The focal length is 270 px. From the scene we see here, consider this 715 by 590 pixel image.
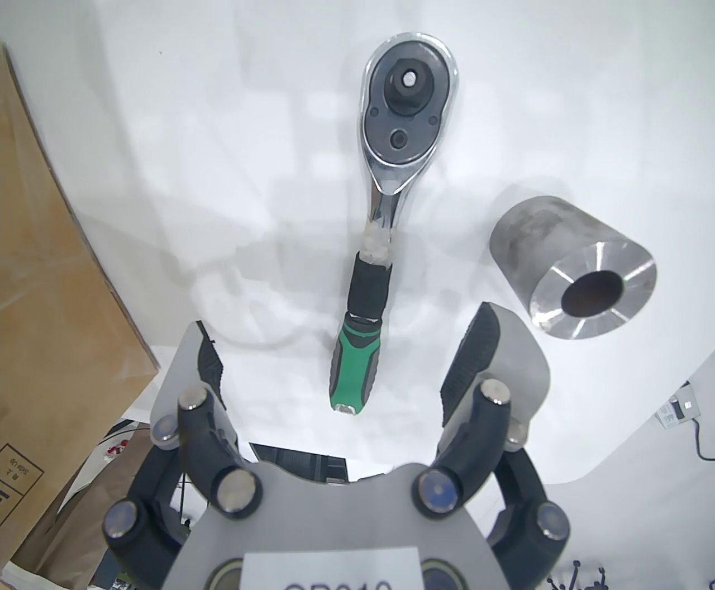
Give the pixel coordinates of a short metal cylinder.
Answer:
[574,270]

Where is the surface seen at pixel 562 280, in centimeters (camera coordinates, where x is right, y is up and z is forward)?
(6.7, 0.4, 8.3)

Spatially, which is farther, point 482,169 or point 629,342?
point 629,342

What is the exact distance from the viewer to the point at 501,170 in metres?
0.11

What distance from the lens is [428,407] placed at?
0.20m

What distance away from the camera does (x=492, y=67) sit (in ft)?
0.30

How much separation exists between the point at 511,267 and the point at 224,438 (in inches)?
4.52

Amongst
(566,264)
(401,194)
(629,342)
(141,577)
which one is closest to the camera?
(141,577)

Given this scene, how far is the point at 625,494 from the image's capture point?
1.27 m

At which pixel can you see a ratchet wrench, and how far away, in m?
(385, 184), 0.104 m

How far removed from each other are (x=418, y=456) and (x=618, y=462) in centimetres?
160.7

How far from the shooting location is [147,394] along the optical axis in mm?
262

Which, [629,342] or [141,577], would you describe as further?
[629,342]

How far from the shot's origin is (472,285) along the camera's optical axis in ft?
0.47

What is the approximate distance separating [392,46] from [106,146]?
0.15 meters

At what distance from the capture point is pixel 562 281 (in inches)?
3.28

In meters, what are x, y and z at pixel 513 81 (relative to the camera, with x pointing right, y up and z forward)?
(0.060, 0.078, 0.092)

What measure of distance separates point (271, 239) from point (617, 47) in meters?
0.16

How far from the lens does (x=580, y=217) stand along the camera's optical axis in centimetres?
9.2
